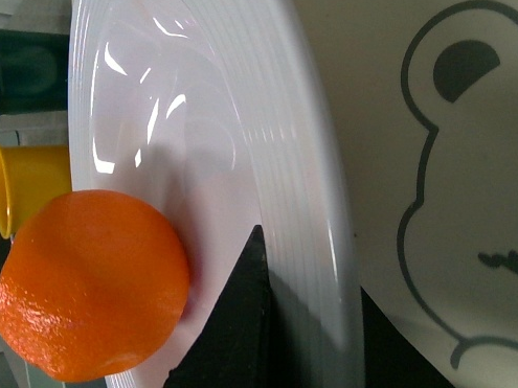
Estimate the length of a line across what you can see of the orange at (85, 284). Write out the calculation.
Actual span ≈ 6.8 cm
Endpoints: (9, 253), (177, 322)
Span in the image = sqrt((177 - 9)^2 + (322 - 253)^2) = 182 px
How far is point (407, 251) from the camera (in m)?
0.123
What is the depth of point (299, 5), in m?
0.146
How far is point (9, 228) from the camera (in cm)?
31.6
